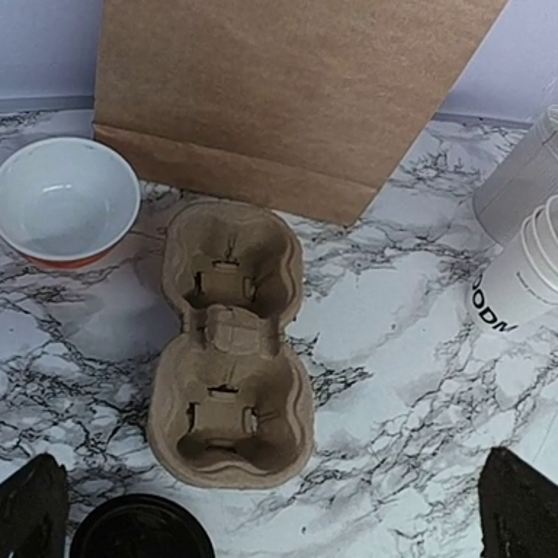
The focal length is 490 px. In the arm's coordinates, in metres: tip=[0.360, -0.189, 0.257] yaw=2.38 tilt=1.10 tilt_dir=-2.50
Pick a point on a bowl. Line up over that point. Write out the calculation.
Bowl: pixel (63, 198)
Spot straight below the gripper: (164, 522)
Offset right in the image: about -0.108 m
Offset up in the image: about 0.237 m
Image right, in the arm's axes = (cos(yaw), sin(yaw)) = (cos(2.38), sin(2.38)) = (-0.724, 0.690)
Image up, in the arm's axes = (-sin(yaw), cos(yaw)) = (-0.690, -0.724)
Move = offset right * image right + offset up * image up = -0.108 * (-0.724, 0.690) + 0.237 * (-0.690, -0.724) = (-0.085, -0.246) m
Goal = tip + move = (0.360, -0.189) + (-0.085, -0.246) = (0.275, -0.435) m
Length of the move = sqrt((-0.085)^2 + (-0.246)^2) = 0.260 m
Lined up before the move (within 0.02 m)? 0.260 >= 0.02, so no
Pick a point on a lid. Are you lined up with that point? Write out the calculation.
Lid: pixel (137, 532)
Spot straight below the gripper: (164, 522)
Offset right in the image: about -0.016 m
Offset up in the image: about -0.009 m
Image right, in the arm's axes = (cos(yaw), sin(yaw)) = (cos(2.38), sin(2.38)) = (-0.724, 0.690)
Image up, in the arm's axes = (-sin(yaw), cos(yaw)) = (-0.690, -0.724)
Move = offset right * image right + offset up * image up = -0.016 * (-0.724, 0.690) + (-0.009) * (-0.690, -0.724) = (0.018, -0.005) m
Goal = tip + move = (0.360, -0.189) + (0.018, -0.005) = (0.378, -0.194) m
Length of the move = sqrt(0.018^2 + (-0.005)^2) = 0.019 m
Lined up (within 0.02 m)? 0.019 < 0.02, so yes
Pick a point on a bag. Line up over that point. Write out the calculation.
Bag: pixel (295, 16)
Spot straight below the gripper: (164, 522)
Offset right in the image: about 0.031 m
Offset up in the image: about 0.276 m
Image right, in the arm's axes = (cos(yaw), sin(yaw)) = (cos(2.38), sin(2.38)) = (-0.724, 0.690)
Image up, in the arm's axes = (-sin(yaw), cos(yaw)) = (-0.690, -0.724)
Move = offset right * image right + offset up * image up = 0.031 * (-0.724, 0.690) + 0.276 * (-0.690, -0.724) = (-0.213, -0.178) m
Goal = tip + move = (0.360, -0.189) + (-0.213, -0.178) = (0.147, -0.367) m
Length of the move = sqrt((-0.213)^2 + (-0.178)^2) = 0.278 m
Lined up before the move (within 0.02 m)? 0.278 >= 0.02, so no
